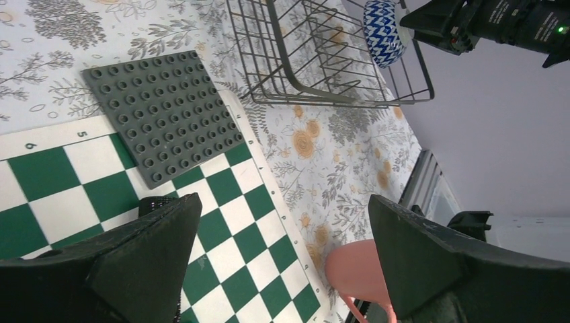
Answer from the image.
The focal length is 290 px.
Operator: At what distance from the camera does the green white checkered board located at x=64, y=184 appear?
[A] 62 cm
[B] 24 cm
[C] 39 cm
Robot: B
